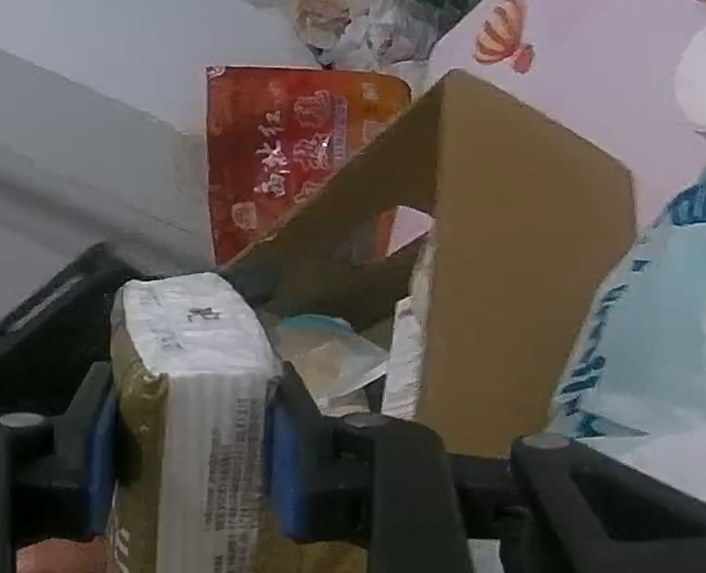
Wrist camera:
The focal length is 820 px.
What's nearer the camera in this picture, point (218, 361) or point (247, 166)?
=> point (218, 361)
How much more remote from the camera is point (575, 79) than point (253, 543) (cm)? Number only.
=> 39.4
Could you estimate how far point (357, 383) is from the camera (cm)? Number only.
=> 51.9
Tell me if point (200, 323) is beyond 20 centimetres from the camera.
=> no
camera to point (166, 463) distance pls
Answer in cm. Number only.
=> 11.0
